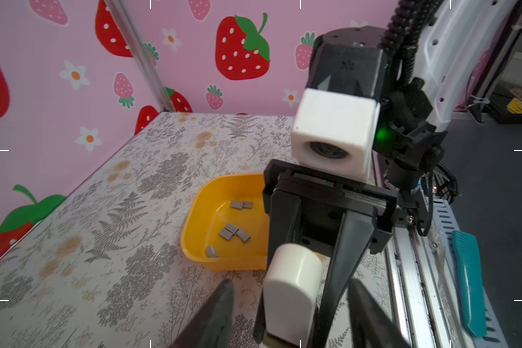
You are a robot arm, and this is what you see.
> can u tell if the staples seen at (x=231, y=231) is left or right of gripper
Left
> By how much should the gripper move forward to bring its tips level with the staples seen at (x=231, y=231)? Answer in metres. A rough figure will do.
0.25 m
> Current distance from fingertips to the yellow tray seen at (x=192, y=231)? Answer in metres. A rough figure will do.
0.32 m
